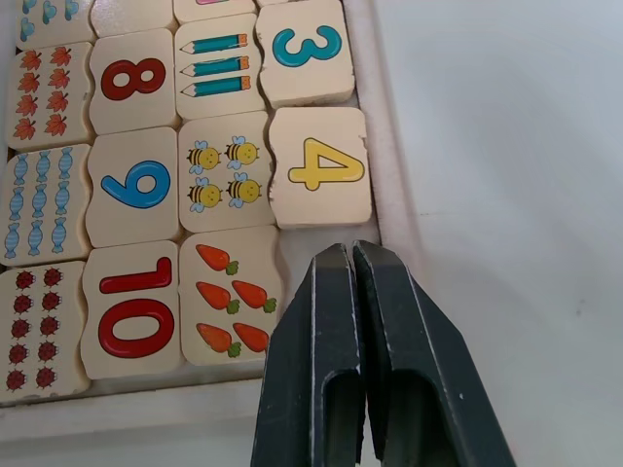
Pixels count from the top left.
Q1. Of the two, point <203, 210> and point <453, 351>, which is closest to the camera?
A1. point <453, 351>

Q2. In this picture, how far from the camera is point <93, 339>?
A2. 105 mm

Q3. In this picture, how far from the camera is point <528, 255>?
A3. 108 mm

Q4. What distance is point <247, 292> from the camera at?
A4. 104 mm

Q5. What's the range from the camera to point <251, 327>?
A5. 102 mm

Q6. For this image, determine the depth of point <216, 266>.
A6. 107 mm

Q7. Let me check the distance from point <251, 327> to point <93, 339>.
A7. 45 mm

